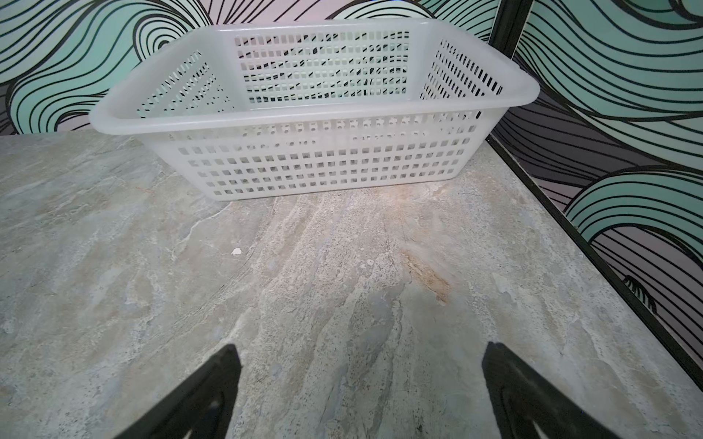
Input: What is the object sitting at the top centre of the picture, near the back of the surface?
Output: It is a plastic basket with rows of small holes in its sides.
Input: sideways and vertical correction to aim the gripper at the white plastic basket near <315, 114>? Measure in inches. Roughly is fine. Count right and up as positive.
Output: [-1, 3]
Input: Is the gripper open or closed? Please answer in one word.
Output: Open
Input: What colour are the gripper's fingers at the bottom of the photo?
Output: The gripper's fingers are black.
